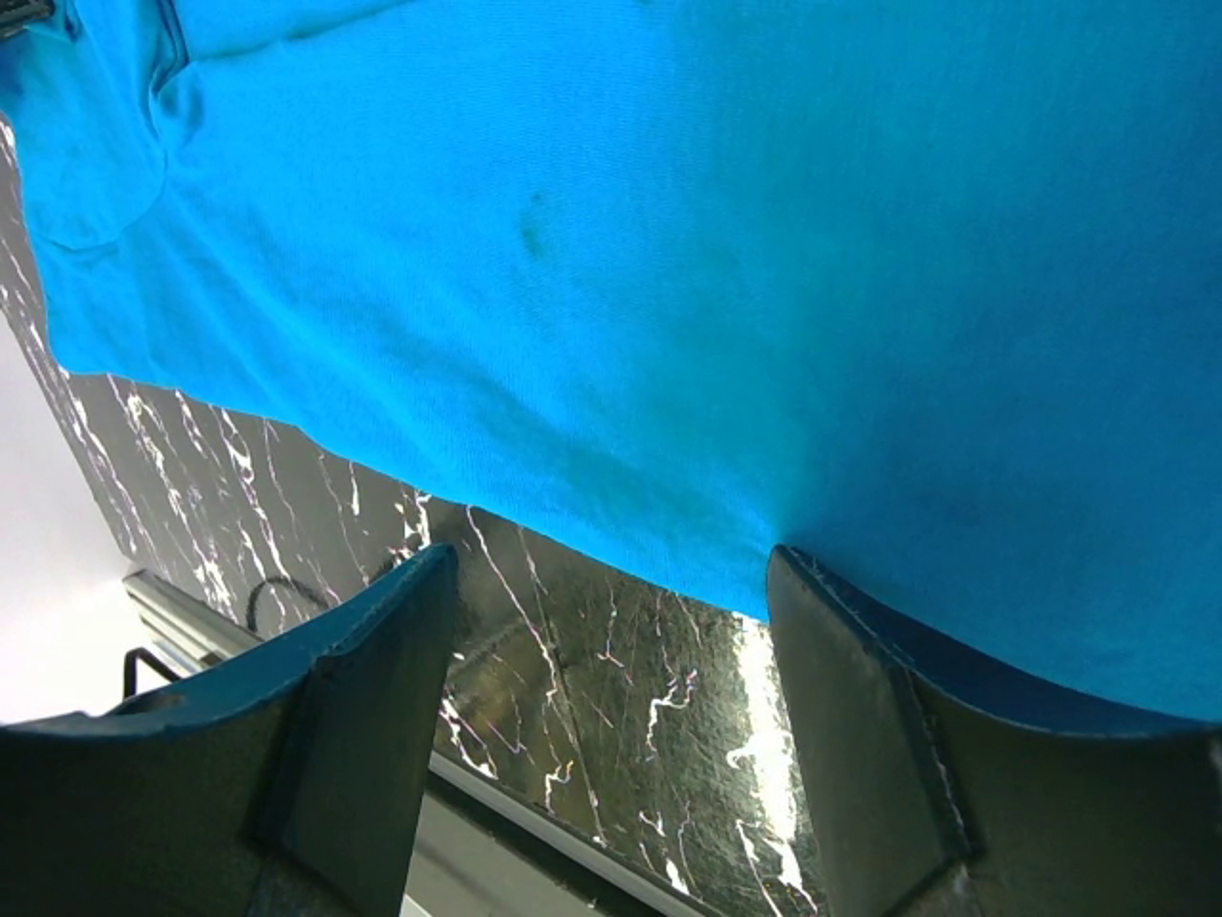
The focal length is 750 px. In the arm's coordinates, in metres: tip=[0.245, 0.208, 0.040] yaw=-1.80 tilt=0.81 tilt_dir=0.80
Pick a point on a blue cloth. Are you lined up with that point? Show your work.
Blue cloth: at (631, 268)
Spot straight below the gripper: (684, 515)
Gap right in the picture ≈ -0.015 m
Gap up in the picture ≈ 0.052 m
Picture right, in the arm's axes = (cos(yaw), sin(yaw)) = (cos(-1.80), sin(-1.80)) = (-0.227, -0.974)
Picture up, in the arm's axes = (-sin(yaw), cos(yaw)) = (0.974, -0.227)
Move = gap right × picture right + gap up × picture up = -0.015 × (-0.227, -0.974) + 0.052 × (0.974, -0.227) = (0.054, 0.003) m
New position = tip + move = (0.245, 0.208) + (0.054, 0.003) = (0.299, 0.211) m
Distance to move = √(0.054² + 0.003²) = 0.054 m
Lined up (within 0.02 m)? 0.054 ≥ 0.02, so no
